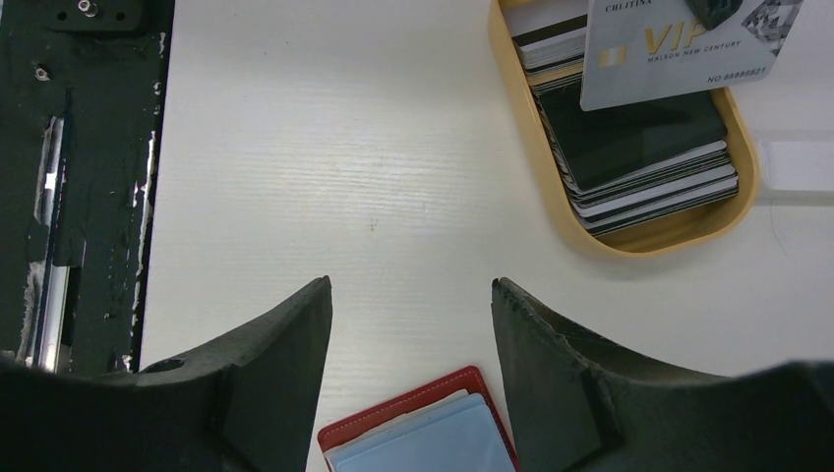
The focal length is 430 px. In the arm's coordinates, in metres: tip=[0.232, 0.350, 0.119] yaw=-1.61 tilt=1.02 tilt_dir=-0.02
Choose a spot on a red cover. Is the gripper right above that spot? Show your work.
Red cover: at (342, 432)
Where the gripper would land: (417, 288)
Error right in the picture: about -0.045 m
Error up in the picture: about -0.084 m
Picture right, in the arm's axes = (cos(yaw), sin(yaw)) = (cos(-1.61), sin(-1.61)) = (-0.039, -0.999)
Picture up, in the arm's axes = (-sin(yaw), cos(yaw)) = (0.999, -0.039)
Move = error right * picture right + error up * picture up = -0.045 * (-0.039, -0.999) + (-0.084) * (0.999, -0.039) = (-0.082, 0.048) m
Target = tip + move = (0.232, 0.350) + (-0.082, 0.048) = (0.150, 0.398) m
Distance to move = sqrt((-0.082)^2 + 0.048^2) = 0.095 m
Lined up (within 0.02 m)? 0.095 >= 0.02, so no
